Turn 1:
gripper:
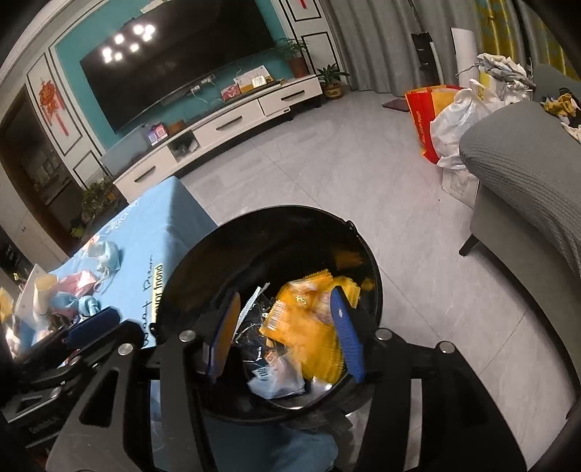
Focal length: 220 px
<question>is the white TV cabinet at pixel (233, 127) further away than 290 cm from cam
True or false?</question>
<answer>False.</answer>
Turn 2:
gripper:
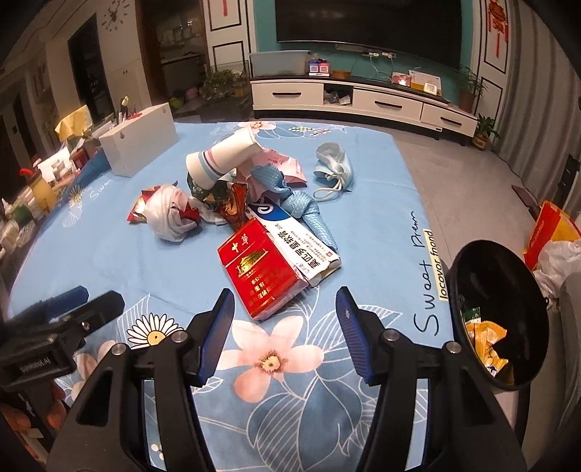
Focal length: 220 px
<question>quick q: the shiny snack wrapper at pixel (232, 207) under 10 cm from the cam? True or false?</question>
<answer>False.</answer>
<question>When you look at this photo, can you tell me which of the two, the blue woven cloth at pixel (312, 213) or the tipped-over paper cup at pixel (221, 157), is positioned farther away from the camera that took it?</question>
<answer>The blue woven cloth.</answer>
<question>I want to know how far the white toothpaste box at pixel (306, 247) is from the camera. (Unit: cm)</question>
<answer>22.8 cm.</answer>
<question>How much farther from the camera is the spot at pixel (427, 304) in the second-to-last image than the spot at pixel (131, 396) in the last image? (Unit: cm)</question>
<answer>44.5 cm.</answer>
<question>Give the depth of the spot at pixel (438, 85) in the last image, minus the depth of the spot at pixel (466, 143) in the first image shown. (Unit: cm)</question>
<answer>100.9 cm.</answer>
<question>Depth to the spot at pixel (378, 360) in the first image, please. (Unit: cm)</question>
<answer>6.5 cm.</answer>
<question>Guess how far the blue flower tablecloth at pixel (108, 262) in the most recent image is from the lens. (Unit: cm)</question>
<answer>24.9 cm.</answer>
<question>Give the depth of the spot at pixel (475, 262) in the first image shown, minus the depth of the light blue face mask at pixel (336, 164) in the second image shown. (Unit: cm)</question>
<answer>18.0 cm.</answer>
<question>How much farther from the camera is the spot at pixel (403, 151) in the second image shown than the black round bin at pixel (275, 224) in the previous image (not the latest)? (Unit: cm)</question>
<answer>106.5 cm.</answer>
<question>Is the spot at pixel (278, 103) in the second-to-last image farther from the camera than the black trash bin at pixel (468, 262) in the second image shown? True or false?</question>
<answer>True.</answer>
